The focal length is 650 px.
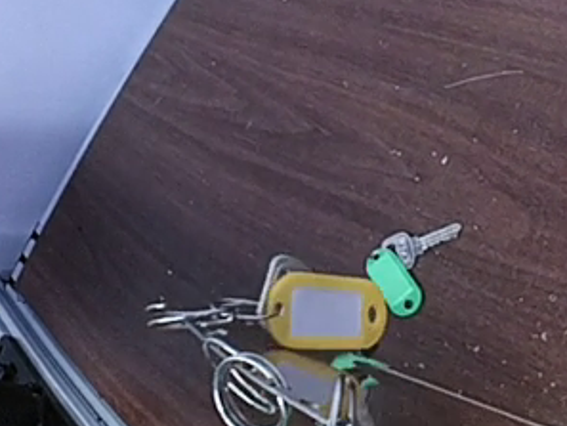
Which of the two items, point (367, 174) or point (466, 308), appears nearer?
point (466, 308)

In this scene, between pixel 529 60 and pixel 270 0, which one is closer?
pixel 529 60

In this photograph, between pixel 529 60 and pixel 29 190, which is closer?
pixel 529 60

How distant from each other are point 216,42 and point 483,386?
38.7cm

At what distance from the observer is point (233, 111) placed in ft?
1.749

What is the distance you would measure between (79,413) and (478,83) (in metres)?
0.409

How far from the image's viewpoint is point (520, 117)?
38.5 centimetres

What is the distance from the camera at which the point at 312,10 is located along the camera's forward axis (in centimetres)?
52.2

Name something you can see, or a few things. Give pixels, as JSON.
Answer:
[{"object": "yellow tag", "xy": [323, 312]}, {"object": "green-headed key", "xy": [396, 281]}]

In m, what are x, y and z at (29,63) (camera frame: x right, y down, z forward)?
(-0.271, -0.151, 0.640)

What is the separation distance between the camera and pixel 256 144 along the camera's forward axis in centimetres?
50.7

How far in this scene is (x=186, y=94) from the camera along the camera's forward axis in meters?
0.579

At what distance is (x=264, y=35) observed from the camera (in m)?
0.544

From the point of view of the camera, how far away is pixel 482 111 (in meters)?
0.402

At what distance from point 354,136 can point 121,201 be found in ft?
0.780

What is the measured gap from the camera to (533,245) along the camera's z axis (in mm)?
356

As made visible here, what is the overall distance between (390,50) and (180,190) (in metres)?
0.208

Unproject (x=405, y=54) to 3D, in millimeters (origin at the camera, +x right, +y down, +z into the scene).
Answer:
(88, -113, 452)
